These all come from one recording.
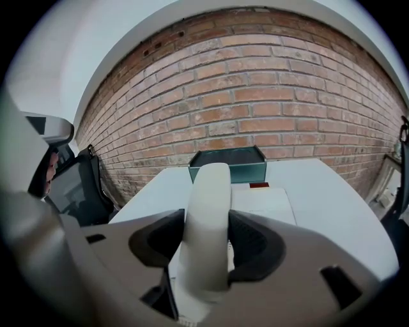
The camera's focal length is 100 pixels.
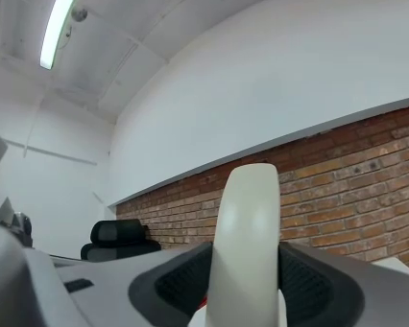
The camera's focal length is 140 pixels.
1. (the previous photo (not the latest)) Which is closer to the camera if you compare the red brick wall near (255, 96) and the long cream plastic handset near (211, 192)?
The long cream plastic handset.
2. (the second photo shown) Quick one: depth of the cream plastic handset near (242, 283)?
7.2 cm.
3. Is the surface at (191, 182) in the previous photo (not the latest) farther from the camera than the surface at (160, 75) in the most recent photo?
No.
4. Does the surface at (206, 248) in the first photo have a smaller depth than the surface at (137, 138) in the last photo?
Yes.
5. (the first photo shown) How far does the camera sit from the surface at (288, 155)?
34.5 cm.
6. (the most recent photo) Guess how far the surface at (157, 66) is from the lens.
201.1 cm.
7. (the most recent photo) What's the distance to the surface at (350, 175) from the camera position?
45.3 cm.
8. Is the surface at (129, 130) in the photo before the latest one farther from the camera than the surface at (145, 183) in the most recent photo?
No.
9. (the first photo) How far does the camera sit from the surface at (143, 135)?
48.3 cm.
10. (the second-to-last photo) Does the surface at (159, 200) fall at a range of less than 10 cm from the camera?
No.
